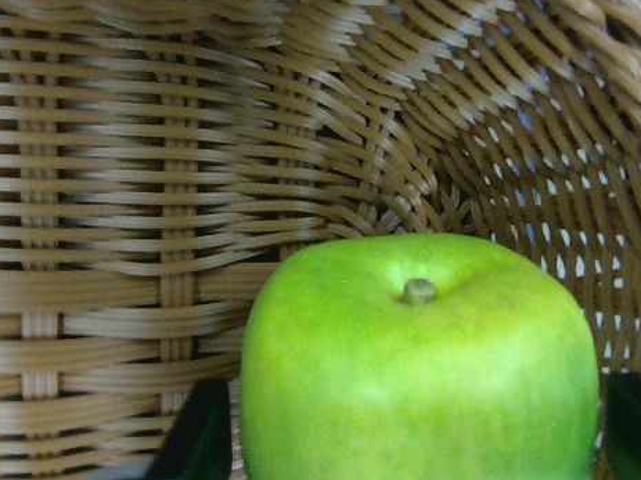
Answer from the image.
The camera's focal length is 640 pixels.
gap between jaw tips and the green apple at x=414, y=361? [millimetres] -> 43 mm
